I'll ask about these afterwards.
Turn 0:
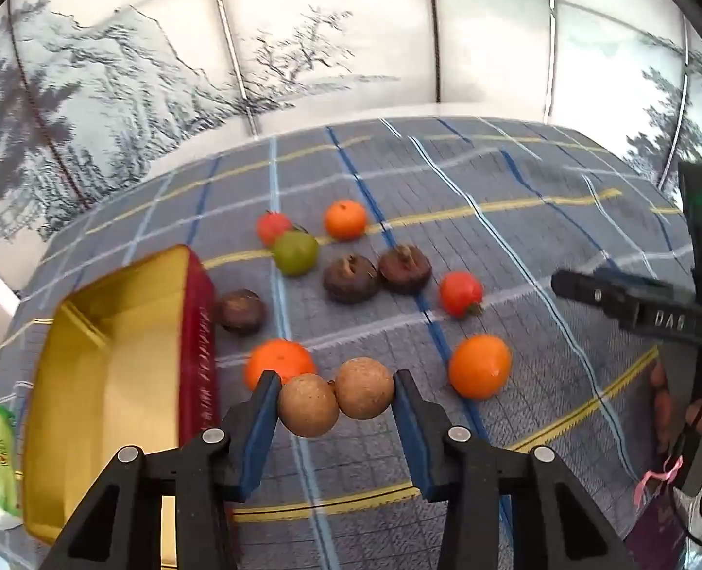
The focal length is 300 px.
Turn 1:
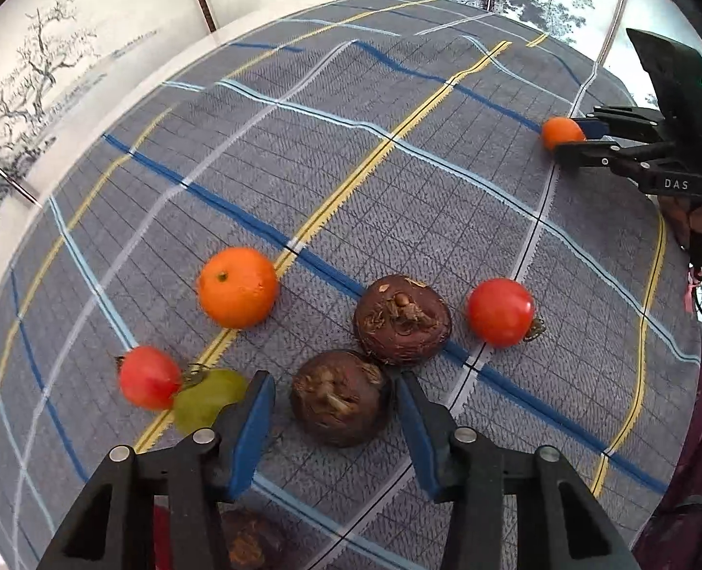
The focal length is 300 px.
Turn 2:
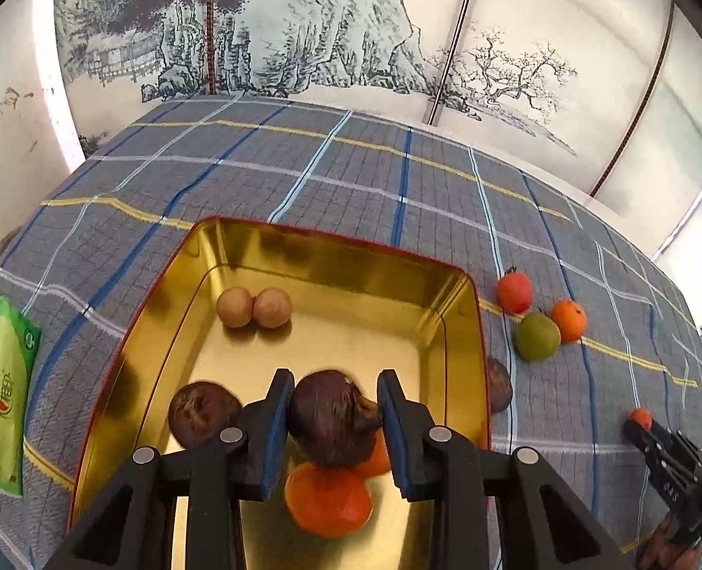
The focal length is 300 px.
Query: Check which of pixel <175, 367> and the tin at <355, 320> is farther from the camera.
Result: tin at <355, 320>
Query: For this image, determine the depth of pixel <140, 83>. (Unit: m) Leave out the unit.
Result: 0.456
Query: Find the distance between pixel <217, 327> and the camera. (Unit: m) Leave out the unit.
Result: 0.176
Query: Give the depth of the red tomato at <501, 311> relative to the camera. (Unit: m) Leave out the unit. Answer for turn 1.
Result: 0.114
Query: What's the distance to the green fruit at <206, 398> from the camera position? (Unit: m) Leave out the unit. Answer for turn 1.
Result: 0.100
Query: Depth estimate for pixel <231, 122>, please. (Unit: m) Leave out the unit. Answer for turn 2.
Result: 0.366
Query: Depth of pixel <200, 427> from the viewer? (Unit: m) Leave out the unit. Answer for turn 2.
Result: 0.114
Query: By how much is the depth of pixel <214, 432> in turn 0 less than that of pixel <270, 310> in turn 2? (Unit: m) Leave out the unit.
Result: 0.097
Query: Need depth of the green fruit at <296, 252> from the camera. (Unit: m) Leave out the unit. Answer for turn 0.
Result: 0.229
